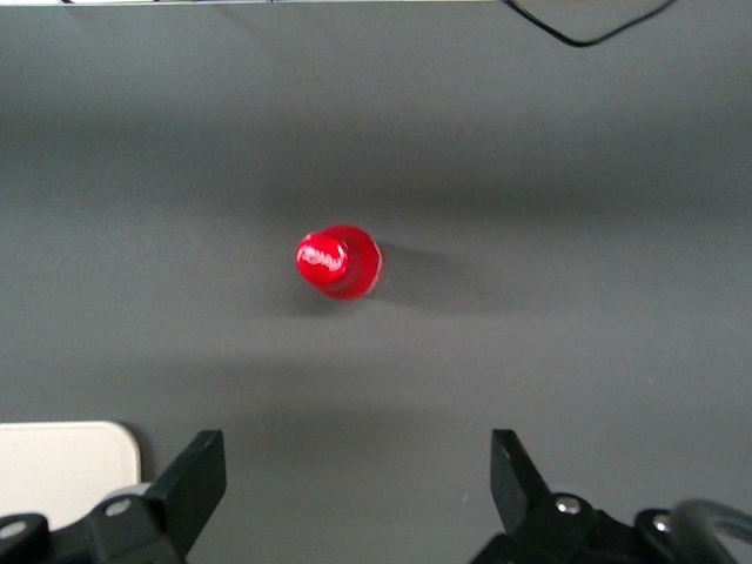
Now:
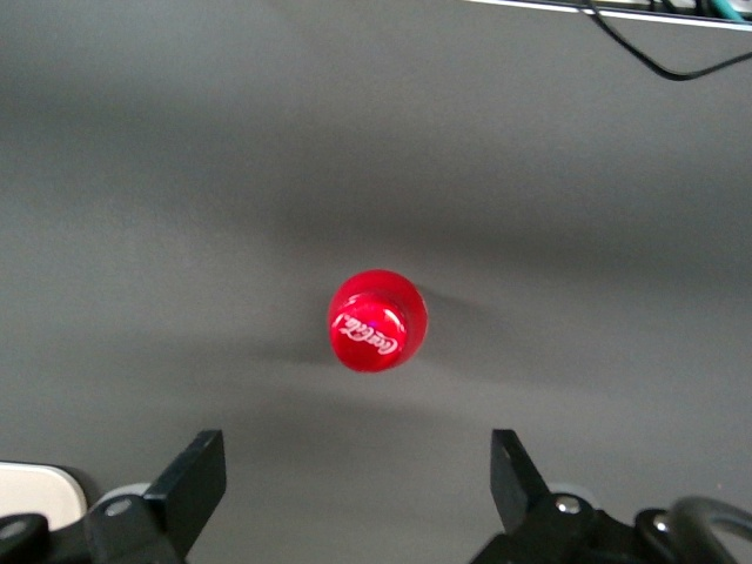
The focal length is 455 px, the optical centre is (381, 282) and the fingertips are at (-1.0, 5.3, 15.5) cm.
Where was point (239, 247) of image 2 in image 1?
[235, 228]
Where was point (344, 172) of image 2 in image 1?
[315, 156]
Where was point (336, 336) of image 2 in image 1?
[301, 265]
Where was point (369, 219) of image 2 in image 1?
[339, 192]
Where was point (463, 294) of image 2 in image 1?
[422, 245]
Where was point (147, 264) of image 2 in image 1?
[163, 251]
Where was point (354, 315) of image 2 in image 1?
[310, 246]
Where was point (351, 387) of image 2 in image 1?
[341, 340]
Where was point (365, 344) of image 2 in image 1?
[319, 266]
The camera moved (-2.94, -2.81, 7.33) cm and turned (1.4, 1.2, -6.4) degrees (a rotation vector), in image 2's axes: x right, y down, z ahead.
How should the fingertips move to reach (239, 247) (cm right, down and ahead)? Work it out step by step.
Match in image 1: (235, 228)
Lens distortion: small
Without the rotation = (235, 228) rotated by (-1.4, -1.2, 6.4) degrees = (231, 222)
Disparity in y = 222 - 247 = -25 px
Pixels from centre = 222 - 282 = -60 px
Depth = (focal length × move down - pixels from centre × move ahead) / disparity = (455 × (-2.81) - (-60) × 7.33) / (-25) = (-1278.55 - (-439.8)) / (-25) = -838.75 / (-25) = 33.5 cm
Right of the camera = (x - centre x) × depth / focal length = (239 - 381) × 33.5 / 455 = -10.5 cm
Down from the camera = (y - centre y) × depth / focal length = (247 - 282) × 33.5 / 455 = -2.6 cm
Offset = (right, down, depth) - fingertips = (-10.5, -2.6, 33.5) - (-1.0, 5.3, 15.5) = (-9.5, -7.9, 18.0) cm
Would the fingertips close on that exact spot? no
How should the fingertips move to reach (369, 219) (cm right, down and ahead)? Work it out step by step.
Match in image 1: (339, 192)
Lens distortion: small
Without the rotation = (339, 192) rotated by (-1.4, -1.2, 6.4) degrees = (339, 199)
Disparity in x = 339 - 369 = -30 px
Pixels from centre = 339 - 381 = -42 px
Depth = (focal length × move right - pixels from centre × move ahead) / disparity = (455 × (-2.94) - (-42) × 7.33) / (-30) = (-1337.7 - (-307.86)) / (-30) = -1029.84 / (-30) = 34.3 cm
Right of the camera = (x - centre x) × depth / focal length = (369 - 381) × 34.3 / 455 = -0.9 cm
Down from the camera = (y - centre y) × depth / focal length = (219 - 282) × 34.3 / 455 = -4.7 cm
Offset = (right, down, depth) - fingertips = (-0.9, -4.7, 34.3) - (-1.0, 5.3, 15.5) = (0.1, -10.0, 18.8) cm
Would the fingertips close on that exact spot? no
